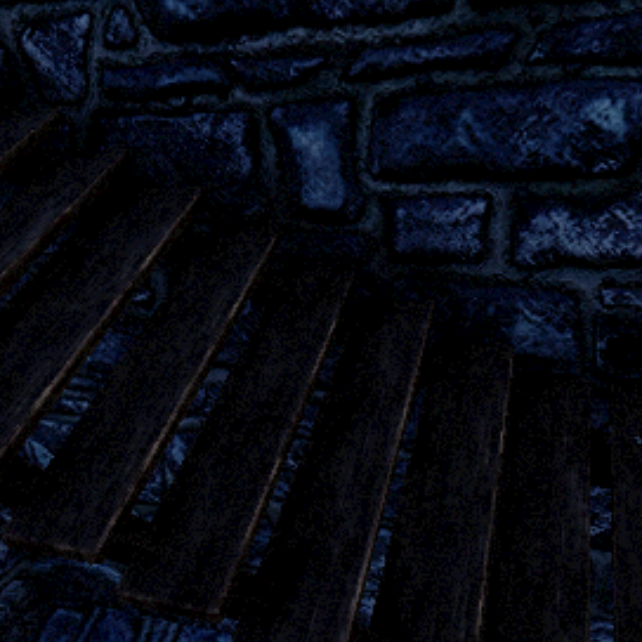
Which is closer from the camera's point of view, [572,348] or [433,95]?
[433,95]

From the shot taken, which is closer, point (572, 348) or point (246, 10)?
point (246, 10)

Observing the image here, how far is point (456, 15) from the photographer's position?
287cm

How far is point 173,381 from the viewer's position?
2634mm

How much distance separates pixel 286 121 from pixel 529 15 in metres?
1.02

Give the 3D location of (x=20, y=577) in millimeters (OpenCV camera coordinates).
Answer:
(-2586, 2196, 6128)

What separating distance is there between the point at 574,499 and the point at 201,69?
91.1 inches

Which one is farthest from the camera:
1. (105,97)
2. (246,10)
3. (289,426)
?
(105,97)

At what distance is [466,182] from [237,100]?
3.38 ft

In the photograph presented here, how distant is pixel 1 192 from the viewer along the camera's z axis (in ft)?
12.8

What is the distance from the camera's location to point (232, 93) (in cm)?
326

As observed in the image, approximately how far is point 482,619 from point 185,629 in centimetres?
439

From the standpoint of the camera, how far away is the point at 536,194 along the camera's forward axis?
10.5ft

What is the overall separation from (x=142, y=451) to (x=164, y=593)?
45 centimetres

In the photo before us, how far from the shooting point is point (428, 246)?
3478mm

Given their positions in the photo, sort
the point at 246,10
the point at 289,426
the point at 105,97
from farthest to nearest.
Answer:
1. the point at 105,97
2. the point at 246,10
3. the point at 289,426

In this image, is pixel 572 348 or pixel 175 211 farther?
pixel 572 348

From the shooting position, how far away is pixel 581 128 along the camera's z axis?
300 cm

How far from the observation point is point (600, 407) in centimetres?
378

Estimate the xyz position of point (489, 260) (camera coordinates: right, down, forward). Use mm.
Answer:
(728, -254, 3444)

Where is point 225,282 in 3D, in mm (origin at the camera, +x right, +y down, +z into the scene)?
(-409, -153, 3118)

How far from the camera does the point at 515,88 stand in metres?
2.97

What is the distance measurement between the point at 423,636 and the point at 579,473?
1069 mm
